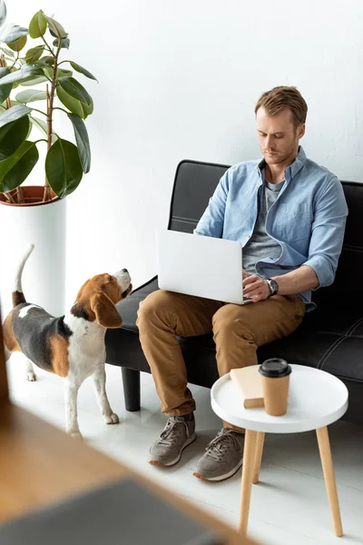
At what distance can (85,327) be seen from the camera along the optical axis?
2545 millimetres

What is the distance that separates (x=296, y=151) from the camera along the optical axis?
103 inches

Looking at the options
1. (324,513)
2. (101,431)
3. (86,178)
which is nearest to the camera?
(324,513)

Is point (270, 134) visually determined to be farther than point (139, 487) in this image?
Yes

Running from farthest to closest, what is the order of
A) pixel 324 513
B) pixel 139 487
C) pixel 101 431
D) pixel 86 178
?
pixel 86 178
pixel 101 431
pixel 324 513
pixel 139 487

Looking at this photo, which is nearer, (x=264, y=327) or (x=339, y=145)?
(x=264, y=327)

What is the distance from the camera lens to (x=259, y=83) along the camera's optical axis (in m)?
2.95

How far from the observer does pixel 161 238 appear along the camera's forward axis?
2.42 metres

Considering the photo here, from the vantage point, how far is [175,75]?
3160 millimetres

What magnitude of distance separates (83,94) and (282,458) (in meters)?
1.60

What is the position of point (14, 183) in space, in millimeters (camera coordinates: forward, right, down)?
(3012, -649, -345)

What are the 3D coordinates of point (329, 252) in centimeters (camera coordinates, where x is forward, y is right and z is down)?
(250, 48, -7)

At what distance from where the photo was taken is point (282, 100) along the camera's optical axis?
255cm

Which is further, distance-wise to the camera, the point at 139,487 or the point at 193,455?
the point at 193,455

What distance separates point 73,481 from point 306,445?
1964mm

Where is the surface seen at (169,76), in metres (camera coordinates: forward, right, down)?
(3.18, -0.05, -0.80)

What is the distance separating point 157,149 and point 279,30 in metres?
0.76

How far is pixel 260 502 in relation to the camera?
2.26 metres

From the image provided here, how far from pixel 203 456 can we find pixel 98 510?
71.8 inches

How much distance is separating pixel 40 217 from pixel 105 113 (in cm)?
56

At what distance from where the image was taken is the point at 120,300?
2.65 m

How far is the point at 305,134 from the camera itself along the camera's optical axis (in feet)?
9.50

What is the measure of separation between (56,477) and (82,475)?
0.08ft
